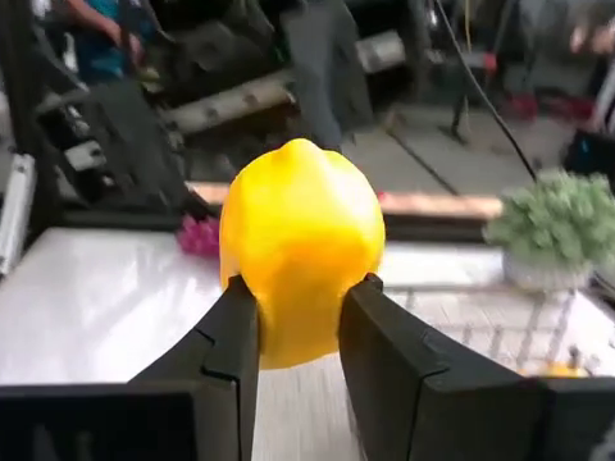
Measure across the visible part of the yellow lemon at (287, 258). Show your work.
Real size ≈ 4.6 cm
Edges: (223, 289), (381, 214)
Apparent size = √((381 - 223)² + (289 - 214)²) = 175 px
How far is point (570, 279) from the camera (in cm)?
45.5
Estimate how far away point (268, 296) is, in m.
0.102
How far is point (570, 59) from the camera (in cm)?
385.6
